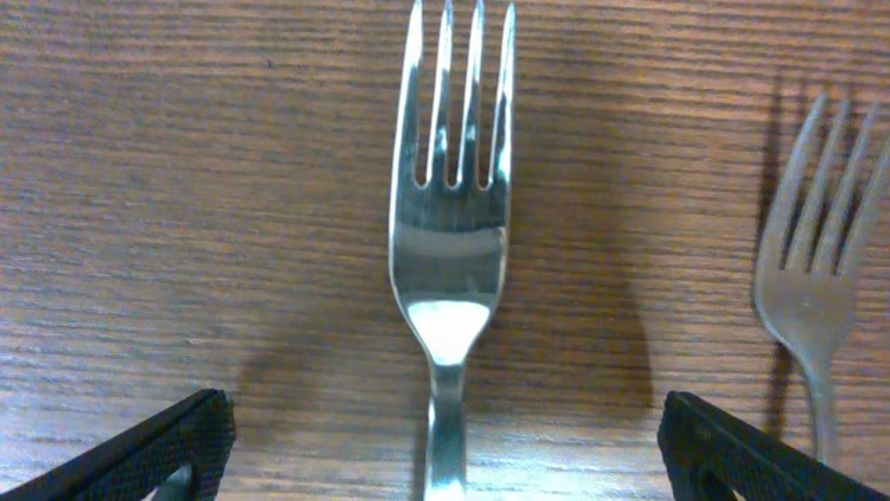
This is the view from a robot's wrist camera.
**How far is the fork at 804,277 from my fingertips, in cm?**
About 9.2 cm from the fork at 804,277.

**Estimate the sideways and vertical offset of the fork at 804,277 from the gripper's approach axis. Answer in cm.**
It's 8.6 cm to the right and 2.1 cm up.

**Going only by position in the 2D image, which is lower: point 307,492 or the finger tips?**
In the 2D image, point 307,492 appears lower than the finger tips.

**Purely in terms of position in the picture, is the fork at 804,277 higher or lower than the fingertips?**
In the picture, the fork at 804,277 appears higher than the fingertips.

